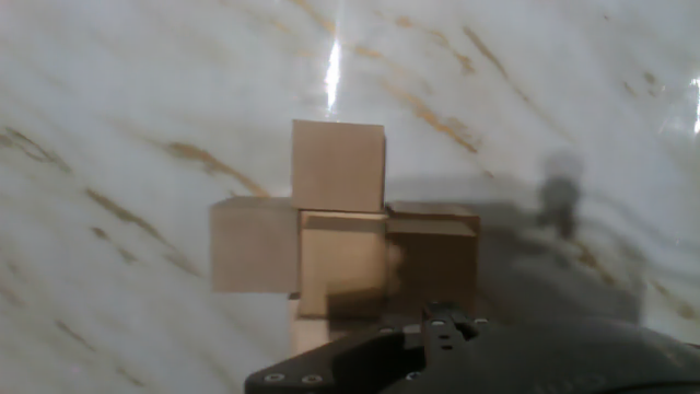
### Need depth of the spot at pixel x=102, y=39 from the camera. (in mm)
Close to 364 millimeters.

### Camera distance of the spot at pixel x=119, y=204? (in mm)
382 millimeters.

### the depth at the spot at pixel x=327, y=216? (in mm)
That's 324 millimeters.

